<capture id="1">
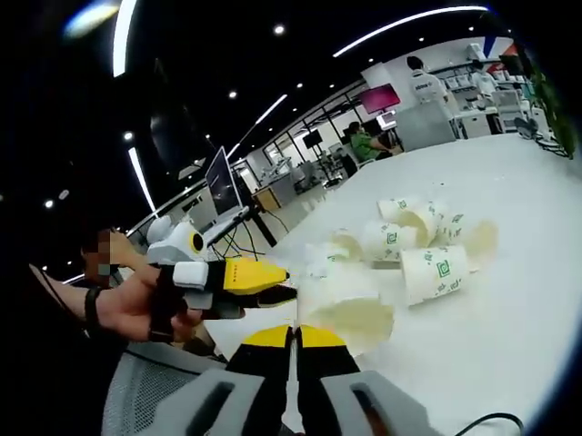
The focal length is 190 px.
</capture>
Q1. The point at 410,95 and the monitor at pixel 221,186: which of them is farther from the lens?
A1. the point at 410,95

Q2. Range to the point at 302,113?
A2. 479 centimetres

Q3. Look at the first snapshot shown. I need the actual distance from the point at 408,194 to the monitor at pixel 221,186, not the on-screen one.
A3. 67 centimetres

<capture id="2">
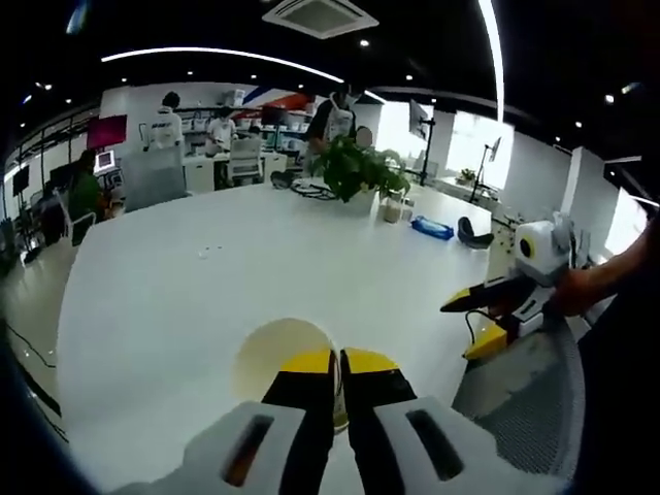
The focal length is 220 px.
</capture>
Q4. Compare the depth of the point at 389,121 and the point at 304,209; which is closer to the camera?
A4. the point at 304,209

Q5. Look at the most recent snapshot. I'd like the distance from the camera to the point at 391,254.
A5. 61 centimetres

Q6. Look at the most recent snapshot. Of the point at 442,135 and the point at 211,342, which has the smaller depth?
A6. the point at 211,342

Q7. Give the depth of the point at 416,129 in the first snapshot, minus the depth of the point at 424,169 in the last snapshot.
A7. -101 centimetres

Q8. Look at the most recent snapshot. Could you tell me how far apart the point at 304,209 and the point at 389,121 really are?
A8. 590 centimetres

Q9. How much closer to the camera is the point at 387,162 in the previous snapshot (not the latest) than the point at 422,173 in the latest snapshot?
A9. 122 centimetres

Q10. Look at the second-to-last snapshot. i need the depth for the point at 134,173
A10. 316 centimetres

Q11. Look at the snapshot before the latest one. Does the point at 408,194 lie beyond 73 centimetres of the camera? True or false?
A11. false

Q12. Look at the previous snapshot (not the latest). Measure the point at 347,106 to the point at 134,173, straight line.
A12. 556 centimetres

